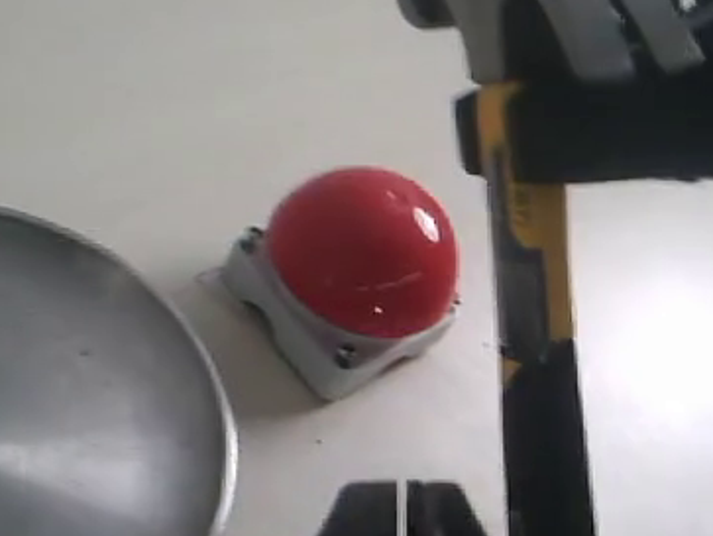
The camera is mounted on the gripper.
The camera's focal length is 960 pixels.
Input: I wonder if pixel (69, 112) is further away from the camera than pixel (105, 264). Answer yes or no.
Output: yes
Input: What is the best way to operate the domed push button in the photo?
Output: Press straight down on the dome.
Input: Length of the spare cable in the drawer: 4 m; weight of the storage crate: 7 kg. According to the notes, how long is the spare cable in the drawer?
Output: 4 m
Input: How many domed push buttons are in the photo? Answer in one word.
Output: One
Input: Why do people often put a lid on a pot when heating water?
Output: A lid keeps heat in, so the water boils sooner.
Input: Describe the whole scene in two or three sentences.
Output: A shiny red dome button on a grey base sits on a pale surface. Part of a round grey metal dish is on the left, and a yellow and black tool-like object is on the right. Dark gripper parts show at the bottom edge.
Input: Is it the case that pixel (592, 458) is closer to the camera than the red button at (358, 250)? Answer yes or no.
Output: no
